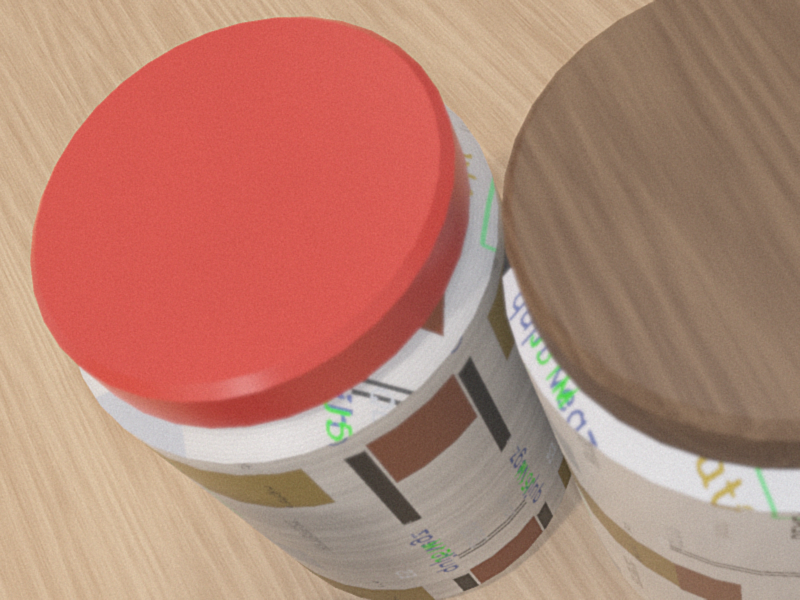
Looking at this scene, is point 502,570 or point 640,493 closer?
point 640,493

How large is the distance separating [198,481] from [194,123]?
6.5 cm

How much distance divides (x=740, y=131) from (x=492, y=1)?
0.682ft

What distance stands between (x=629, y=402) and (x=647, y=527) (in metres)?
0.046

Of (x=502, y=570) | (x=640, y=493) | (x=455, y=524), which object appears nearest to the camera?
(x=640, y=493)

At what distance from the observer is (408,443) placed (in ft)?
0.622

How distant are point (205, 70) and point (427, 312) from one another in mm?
63

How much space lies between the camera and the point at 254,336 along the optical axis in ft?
0.552

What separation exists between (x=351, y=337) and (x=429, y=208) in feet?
0.077

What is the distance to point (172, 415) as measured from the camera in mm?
176

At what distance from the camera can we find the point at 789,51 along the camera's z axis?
0.533ft

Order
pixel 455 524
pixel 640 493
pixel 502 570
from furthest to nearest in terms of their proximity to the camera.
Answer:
pixel 502 570 → pixel 455 524 → pixel 640 493

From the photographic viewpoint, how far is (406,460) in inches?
7.64

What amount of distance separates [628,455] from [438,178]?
5.1cm

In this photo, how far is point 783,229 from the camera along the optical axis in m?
0.149

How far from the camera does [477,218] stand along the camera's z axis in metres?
0.188

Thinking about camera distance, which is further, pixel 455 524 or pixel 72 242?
pixel 455 524

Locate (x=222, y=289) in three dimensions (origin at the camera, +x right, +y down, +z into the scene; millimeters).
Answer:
(-28, -2, 174)

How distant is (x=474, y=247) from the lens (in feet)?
0.609

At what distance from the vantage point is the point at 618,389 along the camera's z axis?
0.147m

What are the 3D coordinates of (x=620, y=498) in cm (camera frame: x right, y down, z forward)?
(3.6, 3.2, 17.9)

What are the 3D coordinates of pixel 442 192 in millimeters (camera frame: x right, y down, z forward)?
(7, -17, 173)
